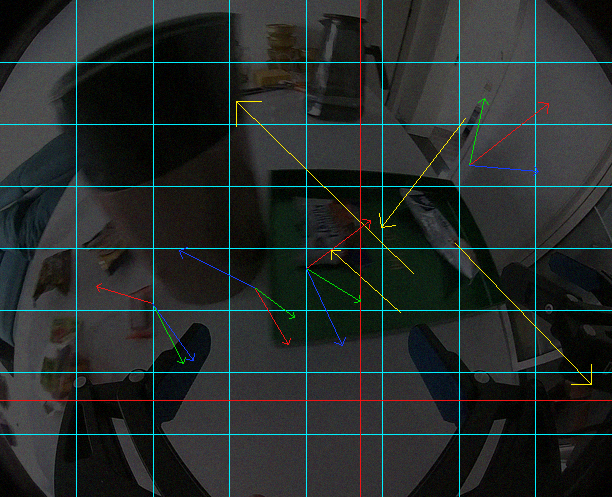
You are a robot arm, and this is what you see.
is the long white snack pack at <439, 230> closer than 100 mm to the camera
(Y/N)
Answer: N.
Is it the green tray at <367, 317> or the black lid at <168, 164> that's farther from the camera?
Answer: green tray
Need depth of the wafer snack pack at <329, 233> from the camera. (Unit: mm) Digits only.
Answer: 243
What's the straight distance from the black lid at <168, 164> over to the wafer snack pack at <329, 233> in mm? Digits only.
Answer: 173
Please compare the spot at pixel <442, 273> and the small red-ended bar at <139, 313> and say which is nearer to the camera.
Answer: small red-ended bar at <139, 313>
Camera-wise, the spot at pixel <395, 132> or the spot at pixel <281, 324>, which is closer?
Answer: spot at pixel <281, 324>
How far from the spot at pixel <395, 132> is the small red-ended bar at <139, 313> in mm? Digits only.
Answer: 575
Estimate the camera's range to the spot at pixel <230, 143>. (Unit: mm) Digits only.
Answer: 128
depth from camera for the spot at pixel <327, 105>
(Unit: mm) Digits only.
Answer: 413
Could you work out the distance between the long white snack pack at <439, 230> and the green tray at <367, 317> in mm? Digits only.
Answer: 155
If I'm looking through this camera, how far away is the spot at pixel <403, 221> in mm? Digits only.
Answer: 310
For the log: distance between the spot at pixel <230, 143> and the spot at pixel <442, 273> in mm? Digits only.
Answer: 283
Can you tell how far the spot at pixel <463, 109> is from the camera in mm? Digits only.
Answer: 1773
